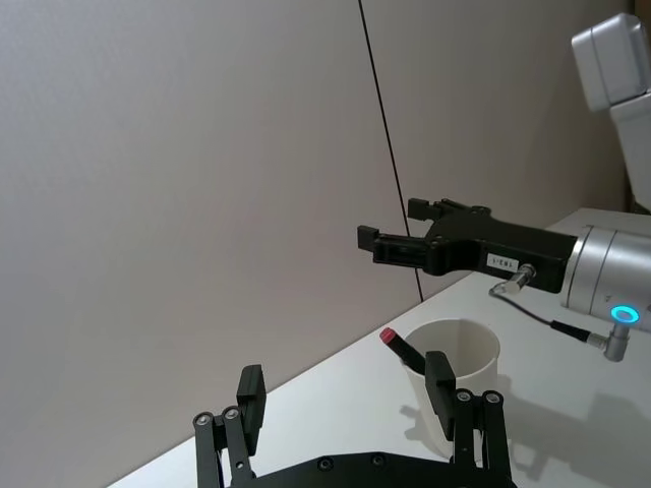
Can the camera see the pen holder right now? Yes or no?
yes
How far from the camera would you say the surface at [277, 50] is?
47.5 cm
